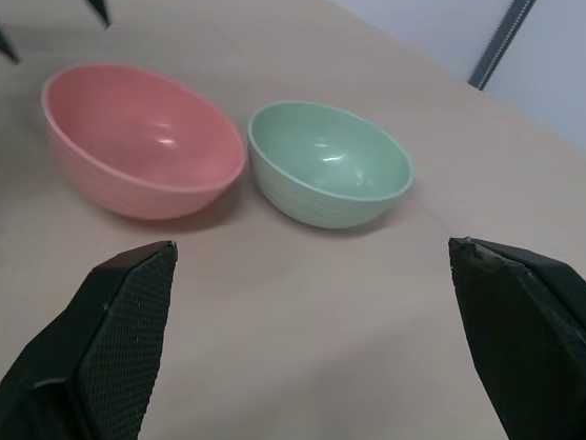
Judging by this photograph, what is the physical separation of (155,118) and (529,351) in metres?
0.29

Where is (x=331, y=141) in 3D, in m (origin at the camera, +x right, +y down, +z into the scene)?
(0.033, -0.067, 0.356)

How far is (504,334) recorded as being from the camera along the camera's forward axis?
7.8cm

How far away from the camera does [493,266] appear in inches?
3.20

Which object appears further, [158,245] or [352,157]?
[352,157]

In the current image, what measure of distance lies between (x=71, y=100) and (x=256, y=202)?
0.14 m

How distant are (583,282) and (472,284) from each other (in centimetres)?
2.3

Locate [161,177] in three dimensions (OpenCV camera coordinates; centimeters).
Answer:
(-9.2, -3.0, 28.5)

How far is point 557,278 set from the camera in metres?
0.07

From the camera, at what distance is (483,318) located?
8.6 cm

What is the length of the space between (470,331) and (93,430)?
75 millimetres

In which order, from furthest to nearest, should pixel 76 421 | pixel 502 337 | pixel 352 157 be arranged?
pixel 352 157
pixel 502 337
pixel 76 421

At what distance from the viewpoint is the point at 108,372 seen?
6.3cm

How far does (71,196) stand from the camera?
0.833 ft

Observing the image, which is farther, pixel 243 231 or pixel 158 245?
pixel 243 231

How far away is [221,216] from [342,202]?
82 mm

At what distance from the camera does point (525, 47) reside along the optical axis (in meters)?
0.84

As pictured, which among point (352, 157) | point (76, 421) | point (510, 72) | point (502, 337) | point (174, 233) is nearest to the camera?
point (76, 421)

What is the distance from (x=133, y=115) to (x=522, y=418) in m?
0.30

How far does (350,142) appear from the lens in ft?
1.17

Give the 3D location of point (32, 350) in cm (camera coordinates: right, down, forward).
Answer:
(-3.8, 1.9, 5.8)

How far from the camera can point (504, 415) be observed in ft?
0.26

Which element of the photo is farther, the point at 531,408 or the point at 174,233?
the point at 174,233
